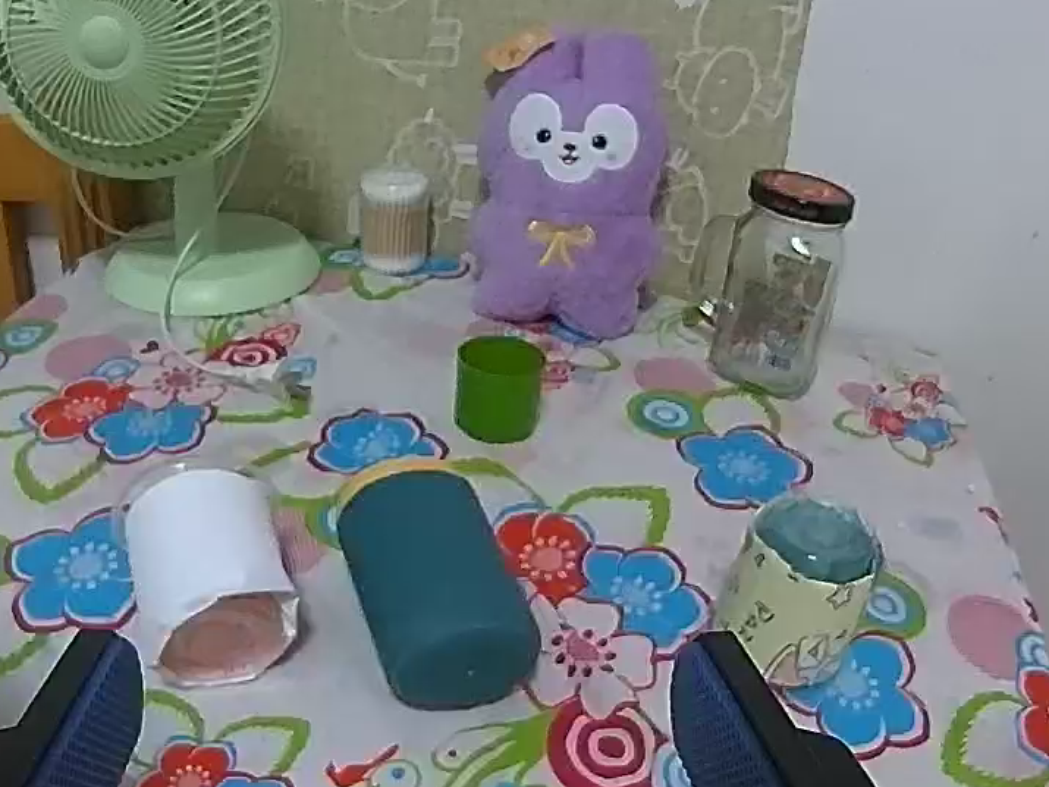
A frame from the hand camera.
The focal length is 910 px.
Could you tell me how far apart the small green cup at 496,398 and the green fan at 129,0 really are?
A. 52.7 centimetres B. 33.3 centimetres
B
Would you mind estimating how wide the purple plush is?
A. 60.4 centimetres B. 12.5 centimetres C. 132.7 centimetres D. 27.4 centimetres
B
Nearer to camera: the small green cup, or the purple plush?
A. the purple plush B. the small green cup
B
